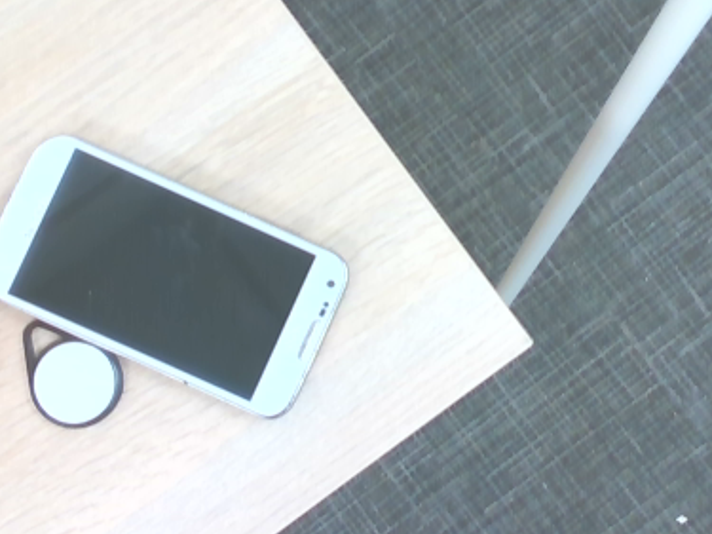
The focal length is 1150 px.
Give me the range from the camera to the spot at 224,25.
0.448 m
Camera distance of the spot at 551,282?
1.198 m
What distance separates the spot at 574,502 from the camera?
1.191 m
